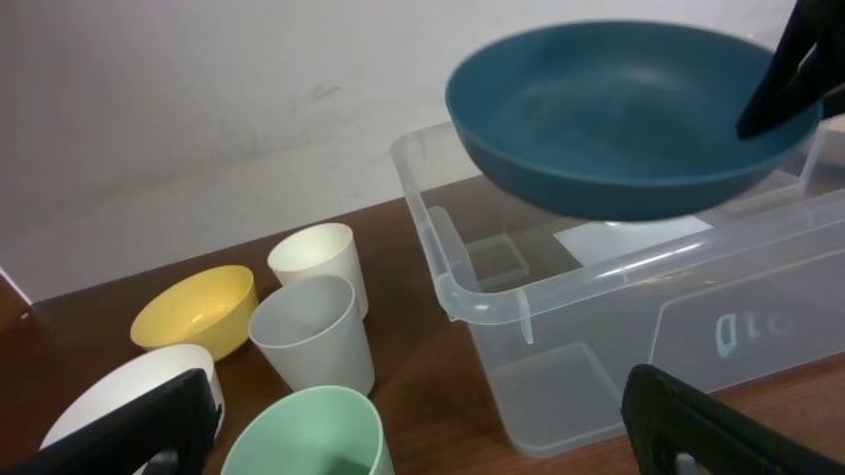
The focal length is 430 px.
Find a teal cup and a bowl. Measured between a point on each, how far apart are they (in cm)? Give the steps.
Teal cup: pixel (314, 436), depth ≈ 23.2 cm
Bowl: pixel (201, 310), depth ≈ 46.3 cm
Gap in the image plane ≈ 18.5 cm
Depth gap = 46.3 − 23.2 = 23.1 cm
Total distance = √(gap in the image plane² + depth gap²) = √(18.5² + 23.1²) = 29.6 cm
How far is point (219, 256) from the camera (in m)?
0.615
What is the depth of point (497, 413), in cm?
28.6
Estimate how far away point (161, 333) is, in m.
0.427
